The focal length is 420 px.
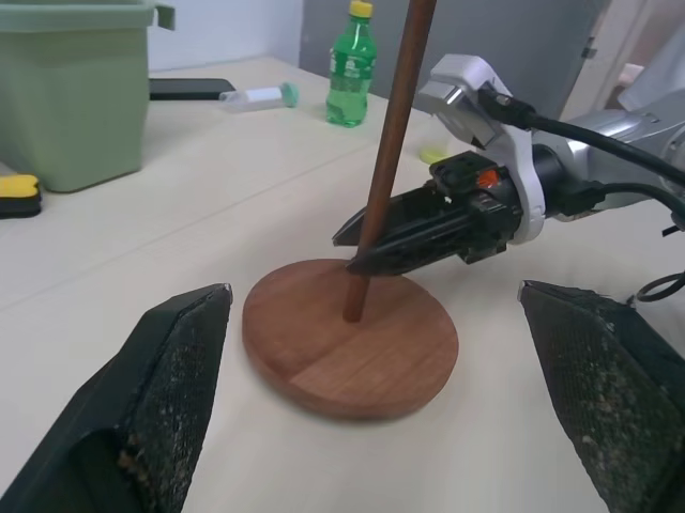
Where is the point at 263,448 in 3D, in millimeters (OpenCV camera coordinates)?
(-41, 95, 211)

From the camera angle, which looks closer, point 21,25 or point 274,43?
point 21,25

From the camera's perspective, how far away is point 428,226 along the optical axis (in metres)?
0.24

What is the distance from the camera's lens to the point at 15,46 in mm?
287

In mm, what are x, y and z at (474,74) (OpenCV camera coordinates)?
(64, -93, 210)

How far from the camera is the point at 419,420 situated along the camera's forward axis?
237 mm

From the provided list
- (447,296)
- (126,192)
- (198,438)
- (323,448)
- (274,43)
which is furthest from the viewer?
(274,43)

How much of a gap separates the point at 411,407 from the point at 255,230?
20.4 cm

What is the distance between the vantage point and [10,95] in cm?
30.4

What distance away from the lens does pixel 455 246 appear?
0.24 metres

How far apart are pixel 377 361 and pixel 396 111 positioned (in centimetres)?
14.4

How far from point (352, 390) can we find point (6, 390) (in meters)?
0.18

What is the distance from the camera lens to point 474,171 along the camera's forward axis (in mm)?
240

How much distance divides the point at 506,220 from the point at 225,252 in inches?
8.26

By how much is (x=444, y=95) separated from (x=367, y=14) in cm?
39.4

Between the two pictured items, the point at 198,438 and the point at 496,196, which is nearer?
the point at 198,438

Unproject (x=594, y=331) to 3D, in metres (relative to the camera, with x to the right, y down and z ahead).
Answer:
(0.043, 0.013, 0.073)

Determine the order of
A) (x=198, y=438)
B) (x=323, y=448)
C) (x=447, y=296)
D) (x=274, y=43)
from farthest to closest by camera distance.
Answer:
(x=274, y=43) → (x=447, y=296) → (x=323, y=448) → (x=198, y=438)

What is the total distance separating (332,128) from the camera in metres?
0.60

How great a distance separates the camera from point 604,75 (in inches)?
37.20

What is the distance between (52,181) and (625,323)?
1.387ft

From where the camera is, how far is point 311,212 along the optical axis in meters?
0.40
